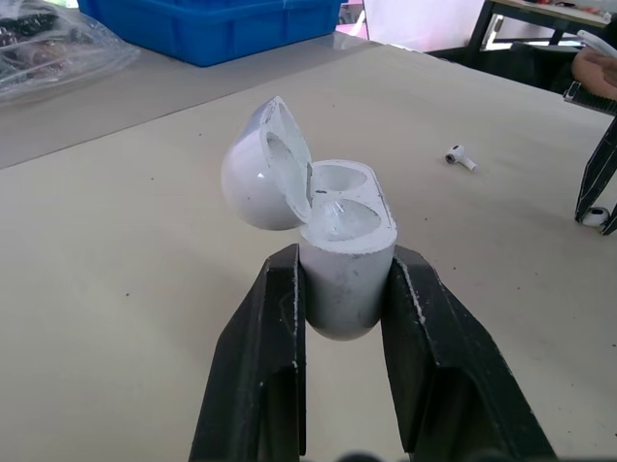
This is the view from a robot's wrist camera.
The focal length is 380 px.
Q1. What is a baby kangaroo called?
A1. A joey

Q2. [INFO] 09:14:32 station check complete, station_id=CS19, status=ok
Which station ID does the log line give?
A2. CS19

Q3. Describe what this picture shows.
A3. A black gripper holds an open white earbud case above a pale tabletop, with a loose earbud lying on the table and another black gripper at the right edge holding a small white item.

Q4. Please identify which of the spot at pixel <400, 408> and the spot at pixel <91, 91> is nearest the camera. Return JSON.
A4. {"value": "spot at pixel <400, 408>"}

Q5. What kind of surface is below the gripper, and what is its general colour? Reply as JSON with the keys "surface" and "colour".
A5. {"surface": "tabletop", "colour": "beige"}

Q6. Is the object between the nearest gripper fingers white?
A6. Yes, the object held there is white.

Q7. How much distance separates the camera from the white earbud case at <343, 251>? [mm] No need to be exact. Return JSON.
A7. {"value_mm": 71}

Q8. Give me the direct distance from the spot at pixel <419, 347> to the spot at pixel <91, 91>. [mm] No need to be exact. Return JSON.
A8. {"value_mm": 385}

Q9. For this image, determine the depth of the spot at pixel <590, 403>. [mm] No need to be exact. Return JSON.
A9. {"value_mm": 156}

